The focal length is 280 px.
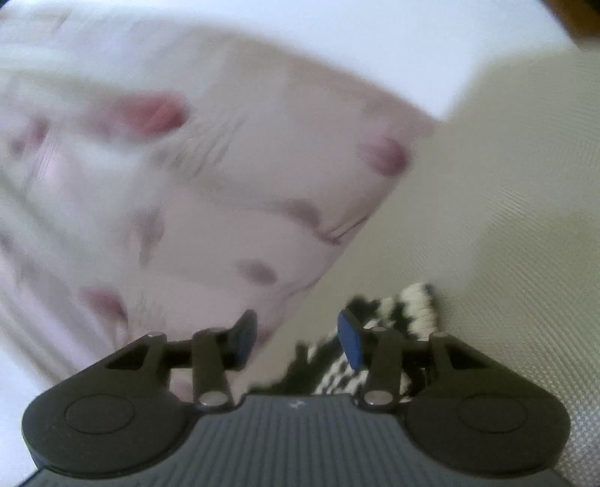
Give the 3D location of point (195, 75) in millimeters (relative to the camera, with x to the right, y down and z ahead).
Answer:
(-158, -269, 344)

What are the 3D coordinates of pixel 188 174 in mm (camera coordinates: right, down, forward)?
(-188, -130, 438)

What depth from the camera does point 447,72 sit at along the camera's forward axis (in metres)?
0.332

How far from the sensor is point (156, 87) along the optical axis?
348 millimetres

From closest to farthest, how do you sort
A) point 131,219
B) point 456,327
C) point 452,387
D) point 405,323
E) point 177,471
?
point 177,471 → point 452,387 → point 456,327 → point 405,323 → point 131,219

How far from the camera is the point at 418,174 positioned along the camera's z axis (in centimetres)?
33.2

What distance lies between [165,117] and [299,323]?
0.394m

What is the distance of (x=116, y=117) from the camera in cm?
33.8

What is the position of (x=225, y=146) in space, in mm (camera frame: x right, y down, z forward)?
(-106, -152, 378)

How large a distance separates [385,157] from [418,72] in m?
0.158

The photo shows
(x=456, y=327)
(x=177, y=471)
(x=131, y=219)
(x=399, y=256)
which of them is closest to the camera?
(x=177, y=471)

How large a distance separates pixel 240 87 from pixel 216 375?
1.320 feet

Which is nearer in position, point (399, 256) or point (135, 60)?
point (399, 256)

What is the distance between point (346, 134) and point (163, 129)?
10.85 inches

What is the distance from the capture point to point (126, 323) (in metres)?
0.525

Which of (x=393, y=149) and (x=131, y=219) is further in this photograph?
(x=131, y=219)

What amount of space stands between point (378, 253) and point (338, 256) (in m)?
0.136

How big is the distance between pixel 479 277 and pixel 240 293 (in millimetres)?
456

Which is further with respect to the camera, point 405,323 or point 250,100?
point 250,100

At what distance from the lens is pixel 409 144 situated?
387 millimetres

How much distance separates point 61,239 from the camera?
0.482 metres

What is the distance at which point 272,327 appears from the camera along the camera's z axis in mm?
570

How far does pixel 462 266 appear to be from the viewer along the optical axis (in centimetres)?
17.9
